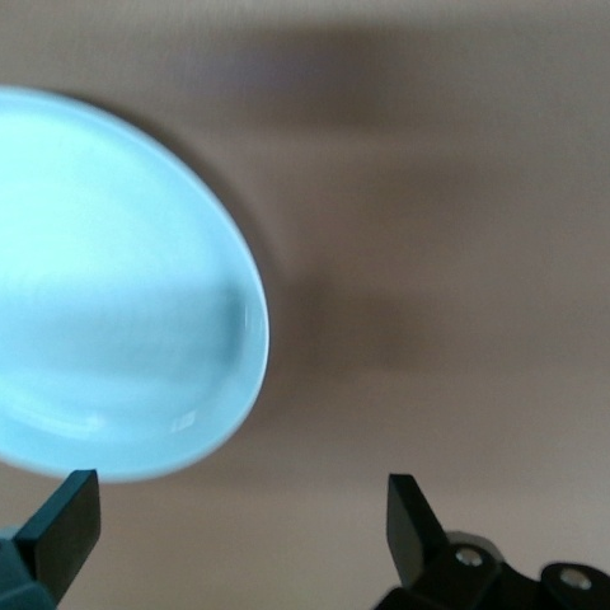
Would the gripper still be short of the plate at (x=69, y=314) after advancing 2.9 centimetres in the direction it points? -> yep
Is the plate to the gripper's left or to its right? -> left
In the wrist cam view, is the plate up or down from where the gripper points, and by how much? A rough figure will do. Write numbers in words. -> five centimetres up
